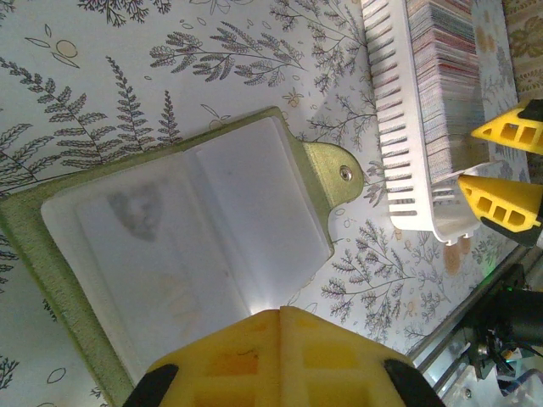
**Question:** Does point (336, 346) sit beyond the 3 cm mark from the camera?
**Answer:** yes

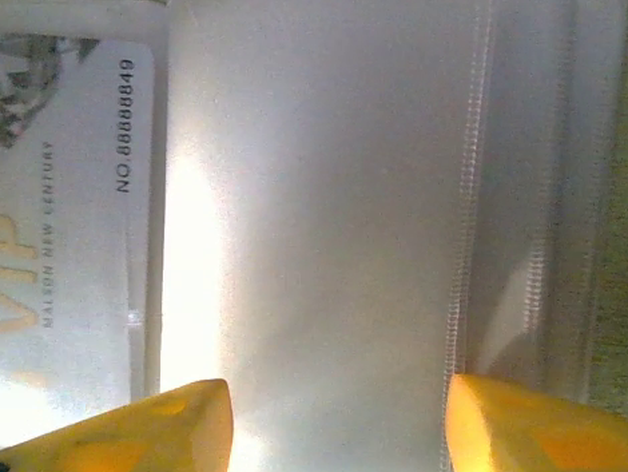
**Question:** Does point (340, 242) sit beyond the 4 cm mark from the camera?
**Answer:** yes

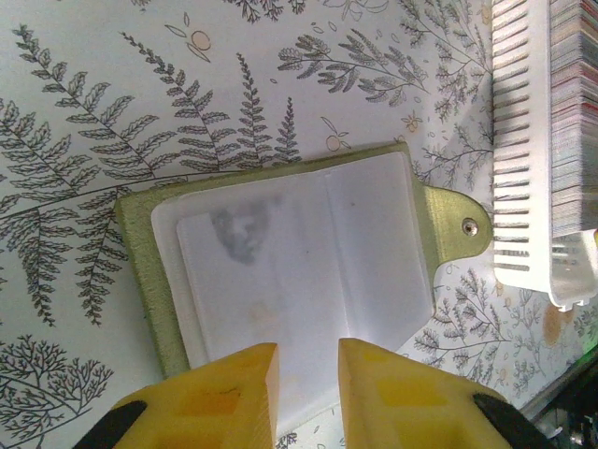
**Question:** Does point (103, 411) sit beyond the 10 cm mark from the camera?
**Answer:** yes

